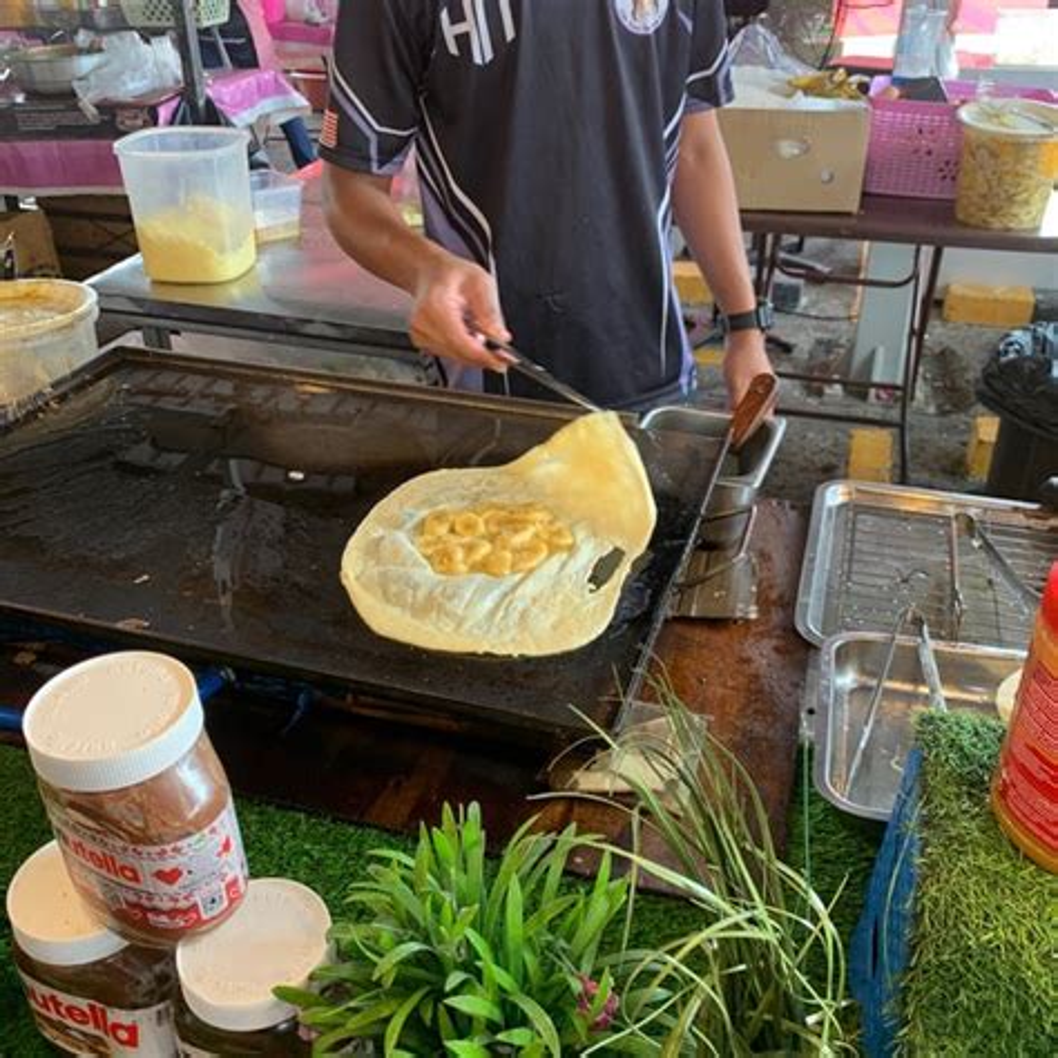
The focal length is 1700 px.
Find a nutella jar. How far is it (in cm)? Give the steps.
Location: (137, 795)
Edges: (90, 661), (186, 936)
Apparent size = sqrt((186 - 90)^2 + (936 - 661)^2) = 291 px
Actual size: about 13.8 cm
Distance from the camera = focal length * actual size / apparent size = 1700 * 13.8 / 291 = 80.6 cm
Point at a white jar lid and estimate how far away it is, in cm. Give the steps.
Location: (112, 722)
Edges: (30, 751), (197, 693)
Apparent size = sqrt((197 - 30)^2 + (751 - 693)^2) = 177 px
Actual size: about 8.4 cm
Distance from the camera = focal length * actual size / apparent size = 1700 * 8.4 / 177 = 80.7 cm
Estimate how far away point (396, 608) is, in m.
1.085
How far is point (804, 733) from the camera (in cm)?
105.9
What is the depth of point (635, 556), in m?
1.138
